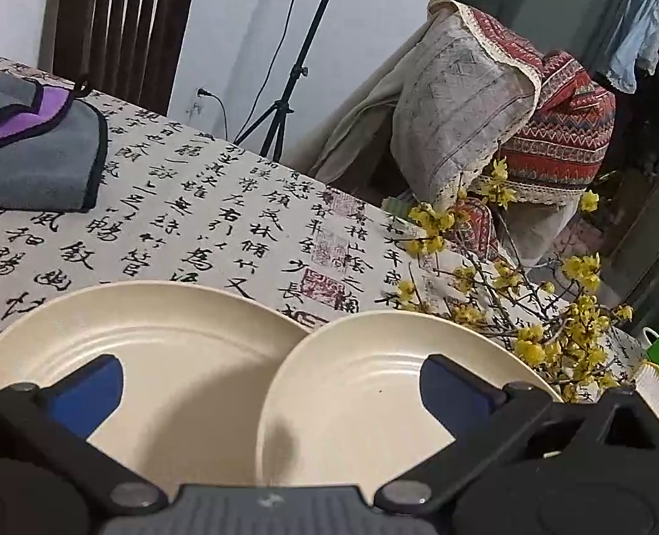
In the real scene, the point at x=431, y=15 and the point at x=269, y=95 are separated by 0.77 m, point to point.
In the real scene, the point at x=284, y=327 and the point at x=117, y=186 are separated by 0.18 m, point to point.
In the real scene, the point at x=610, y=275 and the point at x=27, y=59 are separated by 3.69 m, point to point.
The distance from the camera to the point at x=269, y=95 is 1.55 m.
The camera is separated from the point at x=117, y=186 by 0.32 m.
